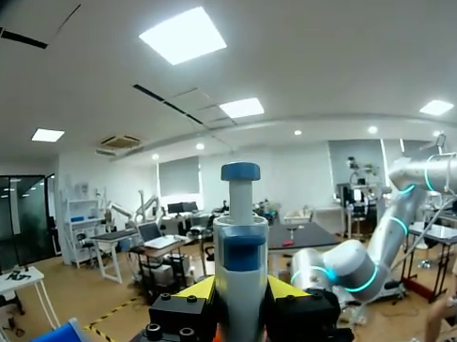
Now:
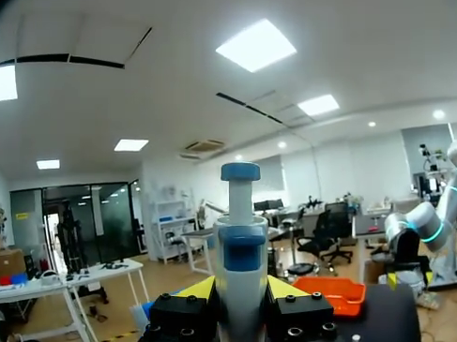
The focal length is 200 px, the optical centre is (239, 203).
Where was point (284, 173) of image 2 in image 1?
[201, 176]
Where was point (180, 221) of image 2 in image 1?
[92, 222]
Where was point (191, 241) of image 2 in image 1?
[100, 244]
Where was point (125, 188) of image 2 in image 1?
[42, 182]
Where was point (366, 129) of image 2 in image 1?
[291, 137]
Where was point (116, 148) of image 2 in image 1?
[34, 138]
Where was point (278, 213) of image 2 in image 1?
[191, 216]
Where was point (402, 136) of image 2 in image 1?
[328, 147]
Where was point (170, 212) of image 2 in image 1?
[82, 211]
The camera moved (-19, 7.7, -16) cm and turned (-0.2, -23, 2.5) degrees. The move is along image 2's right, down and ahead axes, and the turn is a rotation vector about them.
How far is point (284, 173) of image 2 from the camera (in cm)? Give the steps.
In image 1: (201, 176)
Lens distortion: small
With the camera's turn undone = (201, 176) rotated by (0.2, 23, -2.5) degrees = (281, 175)
Shift in x = 281 − 284 = -3 px, too small to triangulate
Estimated depth ≈ 591.4 cm
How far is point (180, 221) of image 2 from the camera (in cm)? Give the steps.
In image 1: (92, 222)
Lens distortion: too large to triangulate
Estimated depth ≈ 505.4 cm
